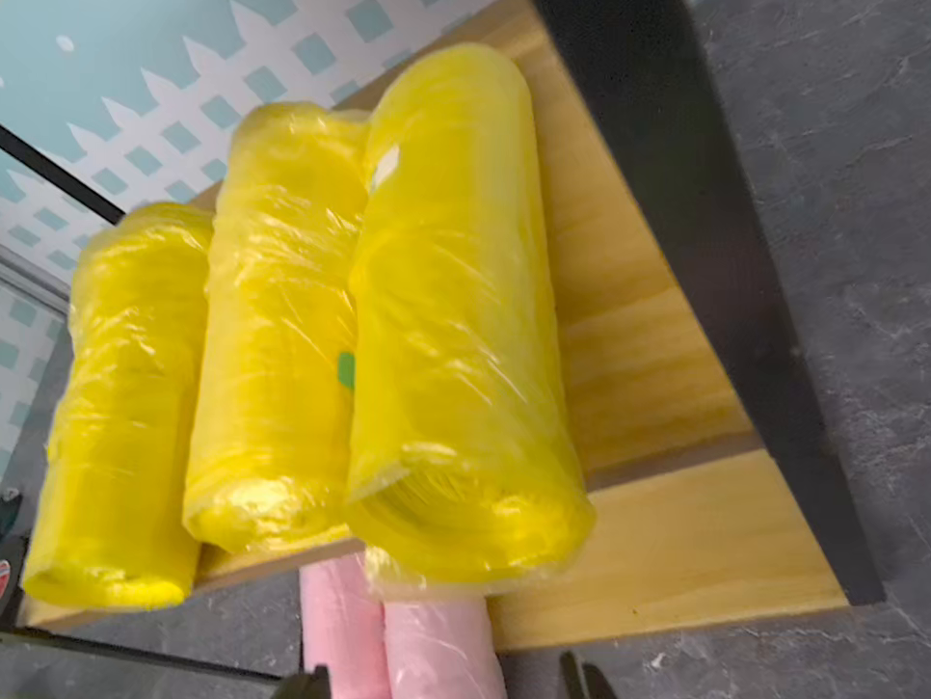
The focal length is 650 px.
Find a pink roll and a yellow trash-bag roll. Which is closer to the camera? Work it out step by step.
Pink roll: at (439, 636), depth ≈ 28.9 cm
Yellow trash-bag roll: at (112, 545), depth ≈ 19.1 cm
Comparison: 19.1 < 28.9
Answer: yellow trash-bag roll
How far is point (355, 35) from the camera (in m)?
0.551
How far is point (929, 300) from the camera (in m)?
0.294
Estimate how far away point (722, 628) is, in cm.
28.3
